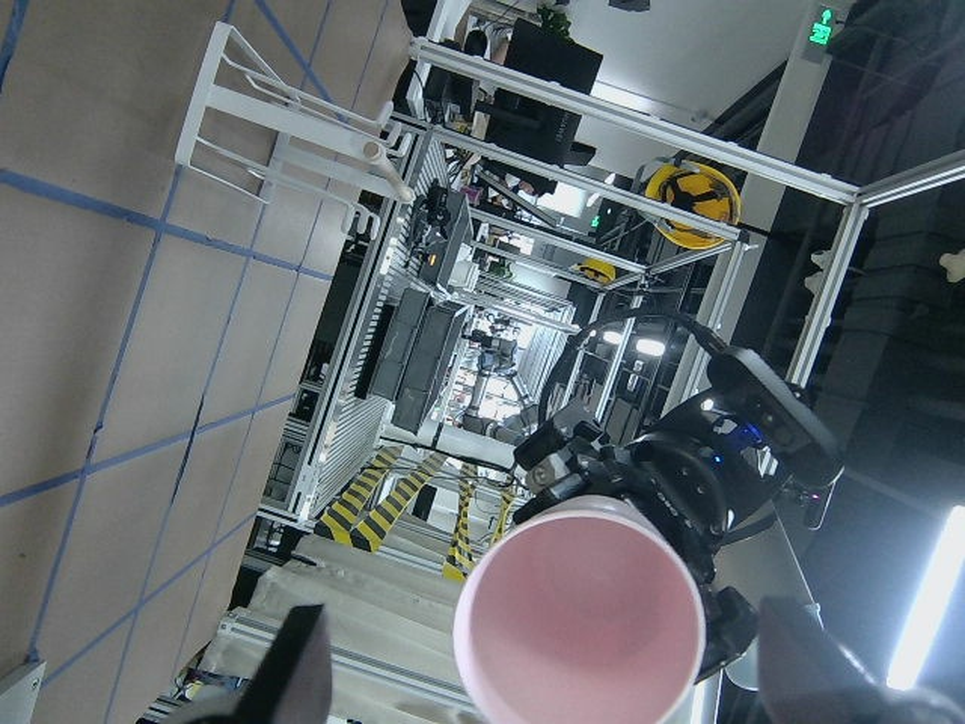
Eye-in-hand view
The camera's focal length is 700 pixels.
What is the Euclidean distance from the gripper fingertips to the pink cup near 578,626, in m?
0.11 m

